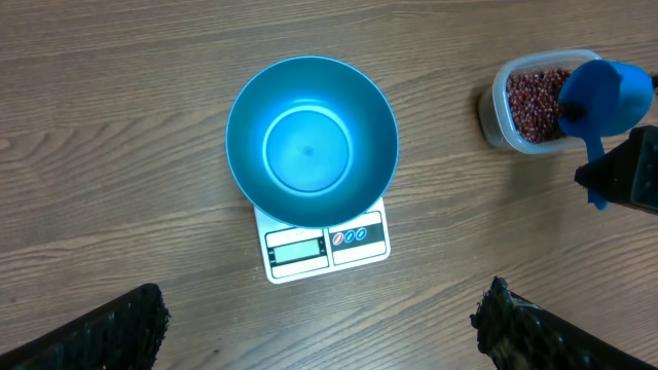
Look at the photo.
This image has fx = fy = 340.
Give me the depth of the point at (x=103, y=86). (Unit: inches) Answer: Depth: 15.3in.
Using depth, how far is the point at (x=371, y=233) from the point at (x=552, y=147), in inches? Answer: I get 9.6in.
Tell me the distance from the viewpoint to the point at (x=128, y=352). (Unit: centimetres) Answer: Looks like 8.2cm.
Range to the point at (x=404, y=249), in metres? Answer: 0.432m from the camera.
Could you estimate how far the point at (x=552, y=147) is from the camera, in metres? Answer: Depth: 0.403m.
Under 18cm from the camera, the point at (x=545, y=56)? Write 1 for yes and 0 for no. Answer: 0
